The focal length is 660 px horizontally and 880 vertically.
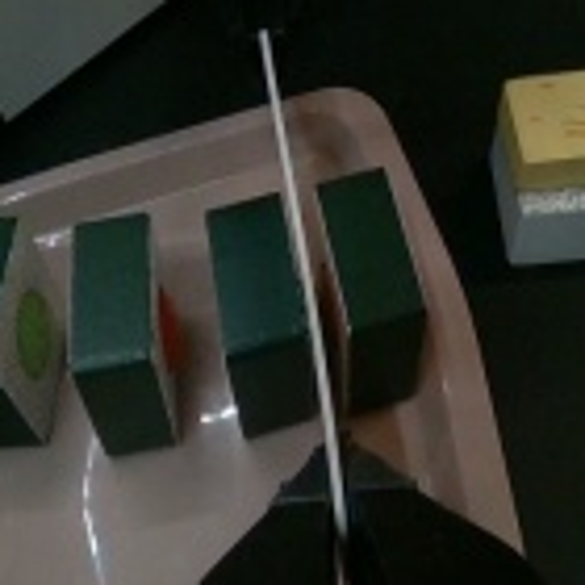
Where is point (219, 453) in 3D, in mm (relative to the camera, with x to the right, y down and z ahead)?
(-21, 36, 193)

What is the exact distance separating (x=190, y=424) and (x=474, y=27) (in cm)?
16.2

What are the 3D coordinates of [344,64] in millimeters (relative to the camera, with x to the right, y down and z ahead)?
(20, -66, 258)

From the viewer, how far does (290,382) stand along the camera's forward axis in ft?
0.574

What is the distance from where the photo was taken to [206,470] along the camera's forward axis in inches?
7.51

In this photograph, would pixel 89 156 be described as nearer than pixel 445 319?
No

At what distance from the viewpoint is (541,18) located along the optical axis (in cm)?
25.9

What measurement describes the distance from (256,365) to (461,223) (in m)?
0.092

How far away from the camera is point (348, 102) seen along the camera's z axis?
233 millimetres

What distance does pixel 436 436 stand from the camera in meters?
0.183

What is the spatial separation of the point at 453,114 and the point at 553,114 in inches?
2.09

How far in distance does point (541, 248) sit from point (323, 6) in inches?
4.79

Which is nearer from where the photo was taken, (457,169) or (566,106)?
(566,106)

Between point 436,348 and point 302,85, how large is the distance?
0.346 ft

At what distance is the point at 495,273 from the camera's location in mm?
212

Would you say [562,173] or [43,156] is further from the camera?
[43,156]

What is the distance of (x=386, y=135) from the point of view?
224mm

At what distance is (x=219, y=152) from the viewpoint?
234mm

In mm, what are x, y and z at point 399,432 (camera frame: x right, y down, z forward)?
(32, 31, 191)

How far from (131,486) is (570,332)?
138 millimetres

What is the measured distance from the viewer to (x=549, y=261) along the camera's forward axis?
210 millimetres
